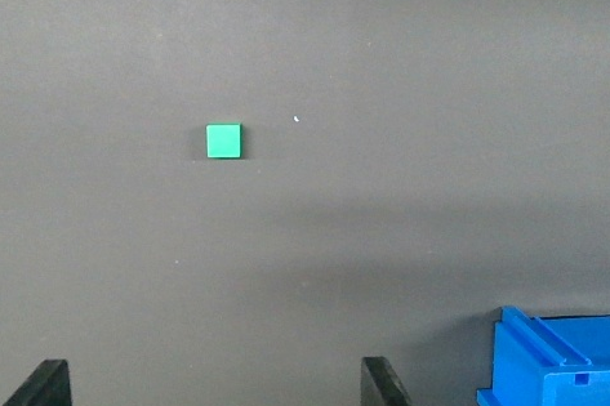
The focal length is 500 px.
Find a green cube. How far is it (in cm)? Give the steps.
Pixel: (223, 135)
Endpoints: (206, 141), (240, 141)
Span in the image = 240 - 206 = 34 px
True span ≈ 3.7 cm
Distance from the camera = focal length * true span / span in the image = 500 * 3.7 / 34 = 54.4 cm
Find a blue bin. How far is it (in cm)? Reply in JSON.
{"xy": [573, 378], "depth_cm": 46.7}
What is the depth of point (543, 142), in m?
0.571
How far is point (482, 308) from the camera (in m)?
0.620
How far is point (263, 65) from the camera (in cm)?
56.1
